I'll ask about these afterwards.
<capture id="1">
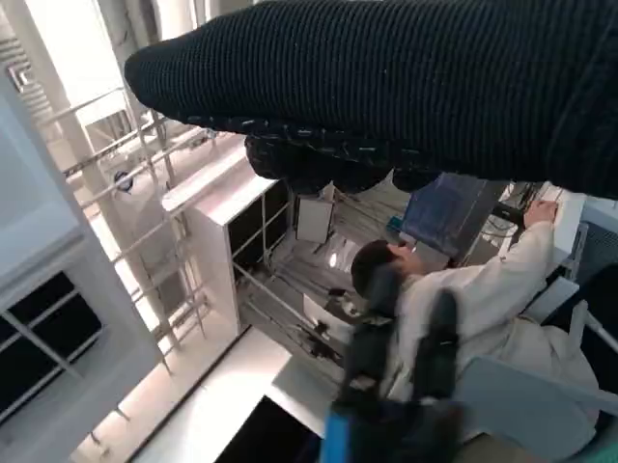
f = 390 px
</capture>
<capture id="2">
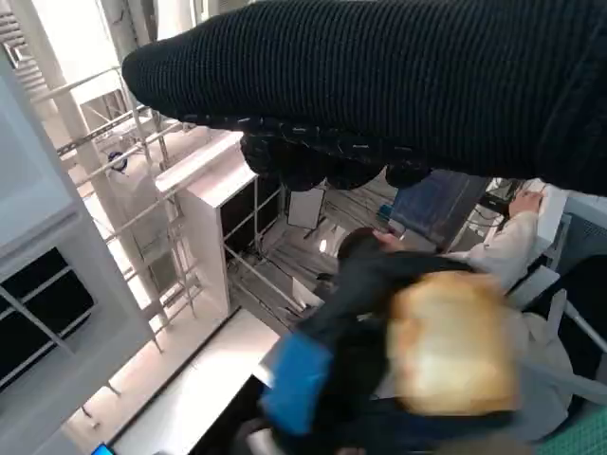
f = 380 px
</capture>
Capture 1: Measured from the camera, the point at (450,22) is 5.9cm away.
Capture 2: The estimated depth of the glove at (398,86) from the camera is 6.9cm.
